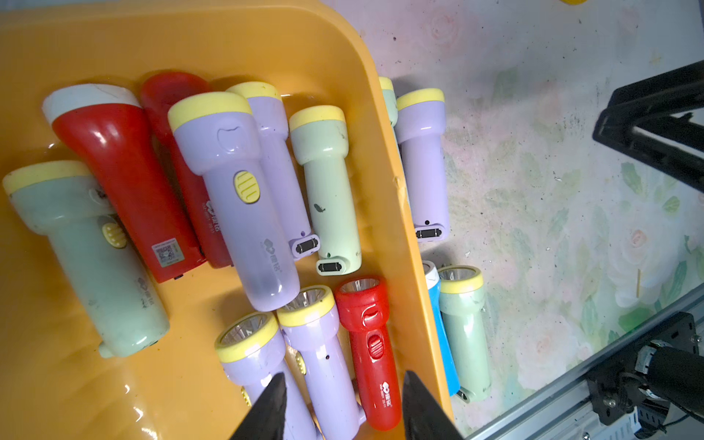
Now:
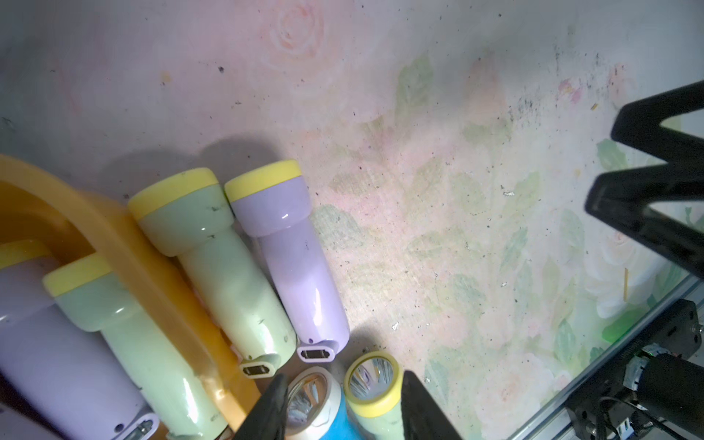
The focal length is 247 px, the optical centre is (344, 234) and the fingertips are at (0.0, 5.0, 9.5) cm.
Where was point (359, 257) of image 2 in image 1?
[452, 190]
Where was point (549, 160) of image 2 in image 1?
[587, 164]
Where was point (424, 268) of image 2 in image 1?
[494, 215]
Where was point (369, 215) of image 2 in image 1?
[464, 162]
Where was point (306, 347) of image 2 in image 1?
[421, 227]
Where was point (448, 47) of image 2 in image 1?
[530, 67]
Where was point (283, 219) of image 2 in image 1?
[428, 129]
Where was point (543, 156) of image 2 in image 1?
[584, 160]
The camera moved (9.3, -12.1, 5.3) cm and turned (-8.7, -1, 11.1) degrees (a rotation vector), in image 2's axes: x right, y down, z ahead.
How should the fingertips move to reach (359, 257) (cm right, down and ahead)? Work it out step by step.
Same point in image 1: (452, 190)
Lens distortion: small
Without the rotation = (452, 190) rotated by (8.7, 1, -11.1) degrees = (448, 128)
Shift in y = 128 - 257 = -129 px
Pixels from centre = 128 - 234 = -106 px
Depth = (focal length * move down - pixels from centre * move ahead) / shift = (247 * (-12.1) - (-106) * 5.3) / (-129) = (-2988.7 - (-561.8)) / (-129) = -2426.9 / (-129) = 18.8 cm
Right of the camera: about 1.2 cm
Down from the camera: about 1.6 cm
Offset = (right, down, depth) - fingertips = (1.2, 1.6, 18.8) - (0.0, 5.0, 9.5) = (1.2, -3.4, 9.3) cm
Is that point where the fingertips would close? no
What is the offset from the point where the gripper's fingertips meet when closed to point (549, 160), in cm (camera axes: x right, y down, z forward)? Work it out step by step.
Same point in image 1: (587, 164)
Lens distortion: small
Without the rotation = (587, 164) rotated by (8.7, 1, -11.1) degrees = (591, 68)
Shift in y = 68 - 160 = -92 px
Pixels from centre = 68 - 234 = -166 px
Depth = (focal length * move down - pixels from centre * move ahead) / shift = (247 * (-12.1) - (-166) * 5.3) / (-92) = (-2988.7 - (-879.8)) / (-92) = -2108.9 / (-92) = 22.9 cm
Right of the camera: about 19.0 cm
Down from the camera: about -6.5 cm
Offset = (right, down, depth) - fingertips = (19.0, -6.5, 22.9) - (0.0, 5.0, 9.5) = (19.0, -11.5, 13.4) cm
Is that point where the fingertips would close? no
